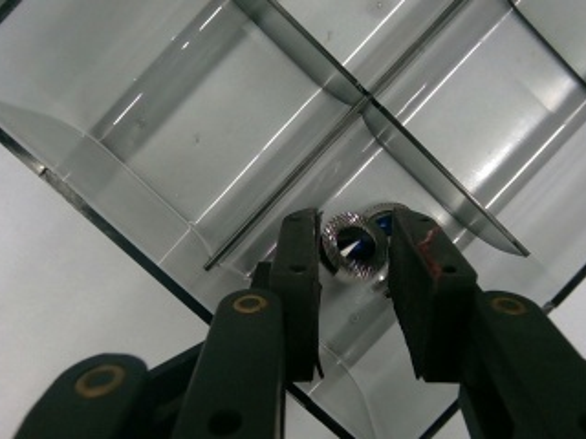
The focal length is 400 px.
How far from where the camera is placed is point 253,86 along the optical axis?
121 mm

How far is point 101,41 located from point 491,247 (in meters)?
0.133

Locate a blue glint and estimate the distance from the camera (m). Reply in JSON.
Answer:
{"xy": [381, 220], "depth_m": 0.098}

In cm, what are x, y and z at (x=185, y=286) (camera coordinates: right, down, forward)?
(-2.2, 1.4, 8.4)

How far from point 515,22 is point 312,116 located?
0.230ft

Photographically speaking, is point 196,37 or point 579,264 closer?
point 579,264

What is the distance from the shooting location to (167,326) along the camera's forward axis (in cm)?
12.8

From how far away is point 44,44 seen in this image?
0.396 feet

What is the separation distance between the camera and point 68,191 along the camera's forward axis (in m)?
0.081

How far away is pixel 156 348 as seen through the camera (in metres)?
0.128

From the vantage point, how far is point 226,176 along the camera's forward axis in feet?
0.403

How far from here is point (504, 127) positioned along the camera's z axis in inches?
4.78

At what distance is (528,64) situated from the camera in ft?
0.393

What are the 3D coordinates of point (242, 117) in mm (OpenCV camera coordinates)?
(-15, -31, 122)

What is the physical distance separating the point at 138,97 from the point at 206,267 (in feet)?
0.185

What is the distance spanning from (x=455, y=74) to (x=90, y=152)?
0.109m

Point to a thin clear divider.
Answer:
(440,172)
